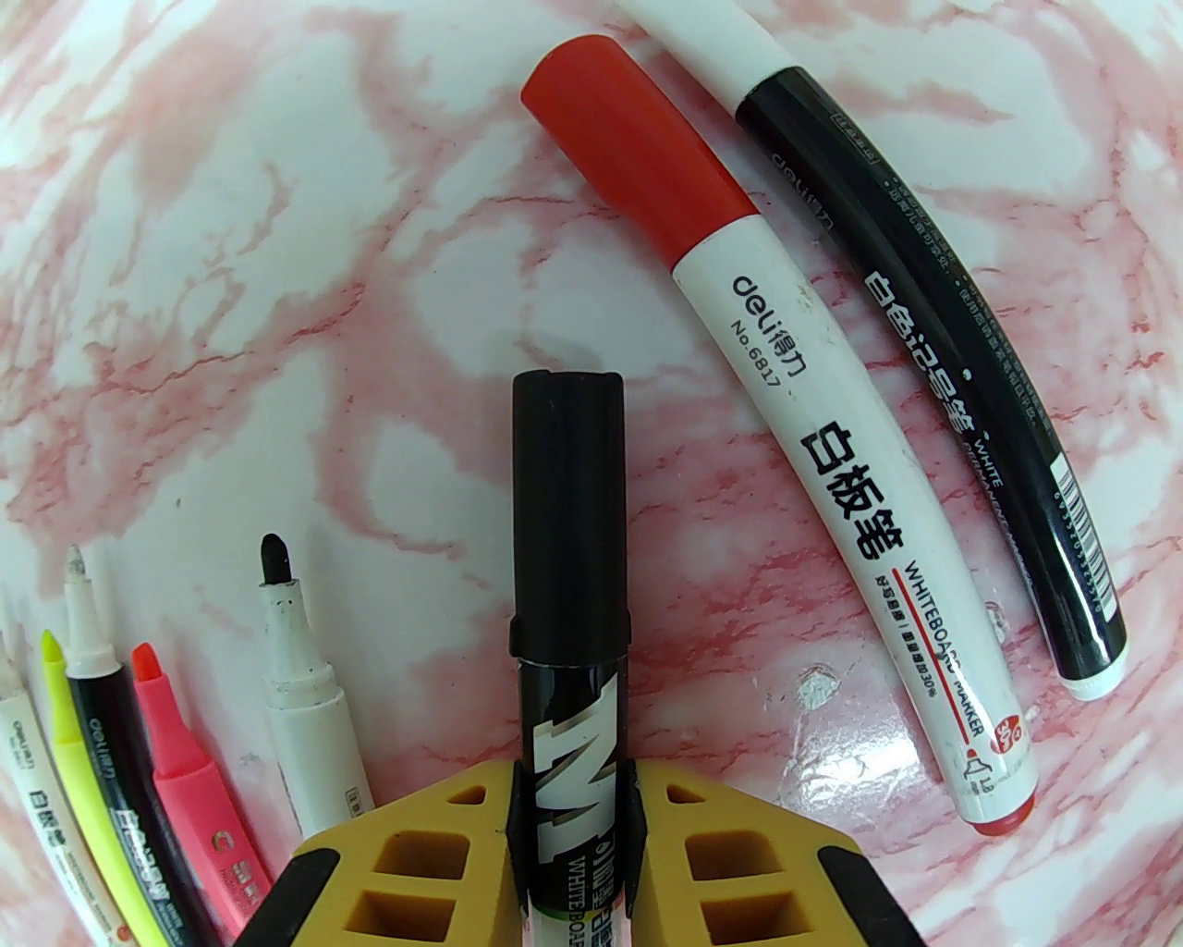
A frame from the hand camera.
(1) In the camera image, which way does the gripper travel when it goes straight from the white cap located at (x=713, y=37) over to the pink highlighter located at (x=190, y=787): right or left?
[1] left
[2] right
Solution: 1
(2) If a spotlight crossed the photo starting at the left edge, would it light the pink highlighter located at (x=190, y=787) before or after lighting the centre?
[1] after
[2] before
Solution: 2
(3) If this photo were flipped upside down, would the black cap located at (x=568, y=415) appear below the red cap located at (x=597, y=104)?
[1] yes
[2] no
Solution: 2
